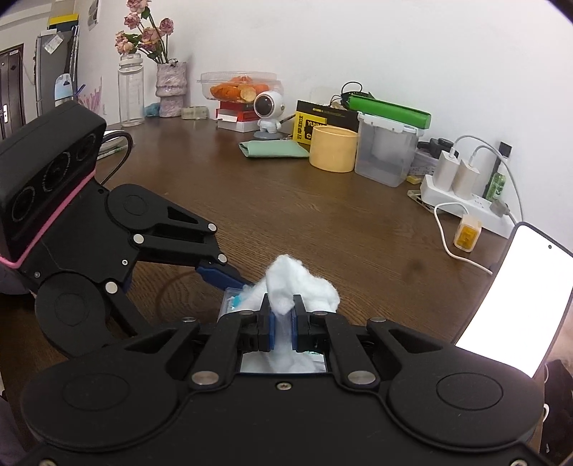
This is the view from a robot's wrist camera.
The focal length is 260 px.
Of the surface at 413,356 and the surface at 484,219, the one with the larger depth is the surface at 484,219.
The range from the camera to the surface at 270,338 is 95 mm.
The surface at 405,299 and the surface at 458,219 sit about 273 mm from each other.
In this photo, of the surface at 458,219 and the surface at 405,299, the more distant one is the surface at 458,219.
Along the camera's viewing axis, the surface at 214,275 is 190 mm out.
